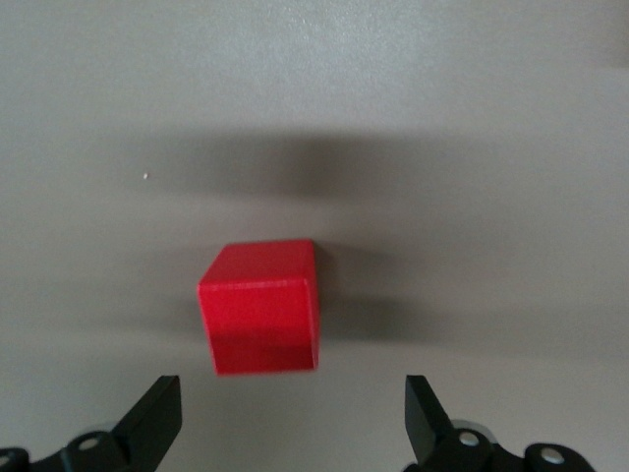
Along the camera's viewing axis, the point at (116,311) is 22.5 centimetres out.
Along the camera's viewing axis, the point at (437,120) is 18.3 centimetres out.
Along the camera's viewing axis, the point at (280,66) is 17.7 centimetres out.
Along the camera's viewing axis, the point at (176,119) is 18.6 centimetres out.
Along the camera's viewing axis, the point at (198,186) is 19.7 centimetres out.
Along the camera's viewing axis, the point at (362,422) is 25.0 centimetres out.
